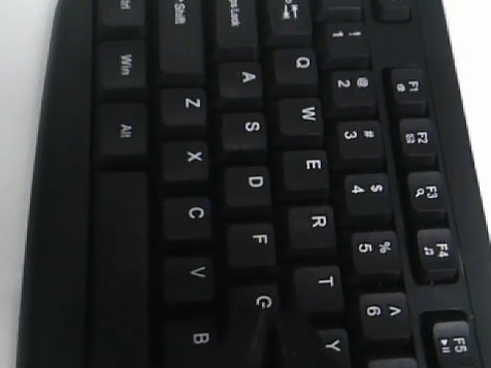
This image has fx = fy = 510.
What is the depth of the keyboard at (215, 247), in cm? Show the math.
Real size ~ 14.3 cm
Edge pixels: (27, 247), (489, 247)
Apparent size = 489 - 27 = 462 px
Depth = focal length * real size / apparent size = 510 * 14.3 / 462 = 15.8 cm
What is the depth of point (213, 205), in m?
0.158
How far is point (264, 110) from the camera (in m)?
0.169
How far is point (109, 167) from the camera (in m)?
0.161
